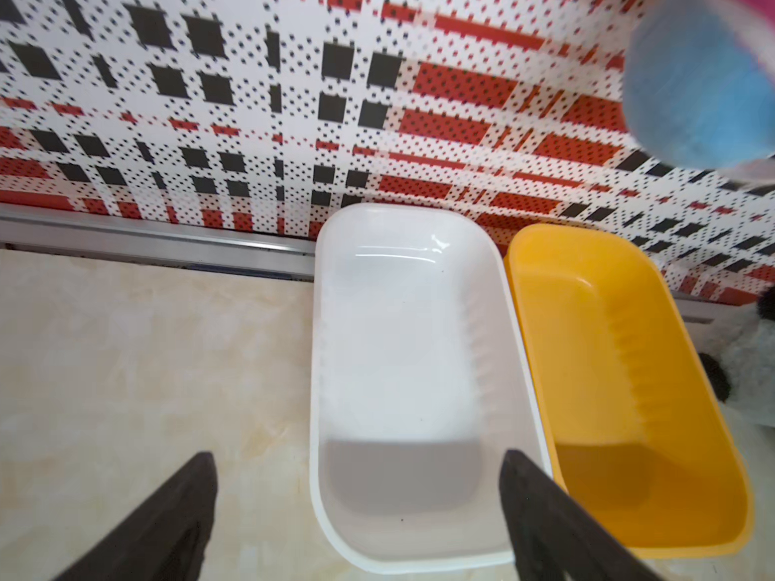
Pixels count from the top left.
1. Is the yellow storage box at (645, 459) positioned to the left or right of the gripper in this frame?
Right, as far as I can tell.
2. What is the Euclidean distance from the gripper fingertips to the white oblong plastic box at (423, 391)?
0.216 meters.
3. How much more forward travel do the fingers need to be level with the yellow storage box at (645, 459)?
0.141 meters or so.
